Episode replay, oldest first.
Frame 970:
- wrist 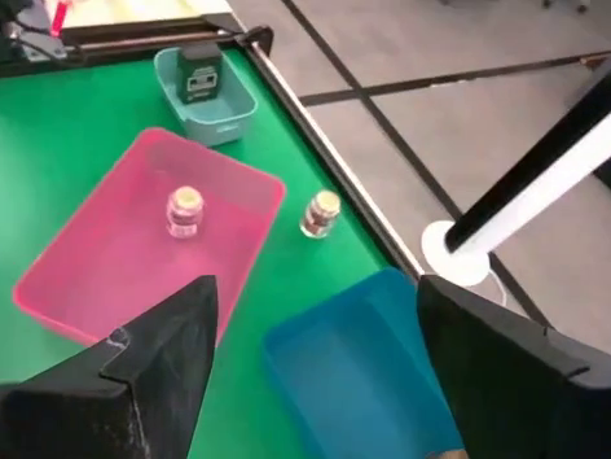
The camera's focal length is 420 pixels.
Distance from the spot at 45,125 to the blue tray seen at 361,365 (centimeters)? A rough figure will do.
That's roughly 51 centimetres.

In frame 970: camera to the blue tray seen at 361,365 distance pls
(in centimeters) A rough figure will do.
Estimated at 48 centimetres.

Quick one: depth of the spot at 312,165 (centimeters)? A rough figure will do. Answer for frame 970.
I'd say 63 centimetres.

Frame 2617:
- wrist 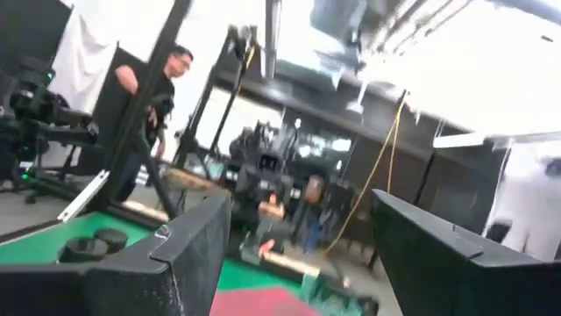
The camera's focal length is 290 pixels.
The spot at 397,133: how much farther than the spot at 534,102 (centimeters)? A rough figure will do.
Just about 88 centimetres.

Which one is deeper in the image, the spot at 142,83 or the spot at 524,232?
Probably the spot at 524,232.

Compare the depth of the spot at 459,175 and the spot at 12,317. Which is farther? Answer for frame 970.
The spot at 459,175, by depth.

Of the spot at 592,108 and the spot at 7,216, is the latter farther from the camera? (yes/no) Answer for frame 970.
No

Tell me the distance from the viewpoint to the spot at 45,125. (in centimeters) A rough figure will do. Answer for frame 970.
Roughly 54 centimetres.

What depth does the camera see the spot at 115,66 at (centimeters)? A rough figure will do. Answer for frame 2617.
Roughly 224 centimetres from the viewpoint.

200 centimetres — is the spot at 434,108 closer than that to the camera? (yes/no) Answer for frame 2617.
No

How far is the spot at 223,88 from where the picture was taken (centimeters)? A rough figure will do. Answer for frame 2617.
The spot at 223,88 sits about 380 centimetres away.

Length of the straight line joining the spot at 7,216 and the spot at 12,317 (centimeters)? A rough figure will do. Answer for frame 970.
approx 12 centimetres

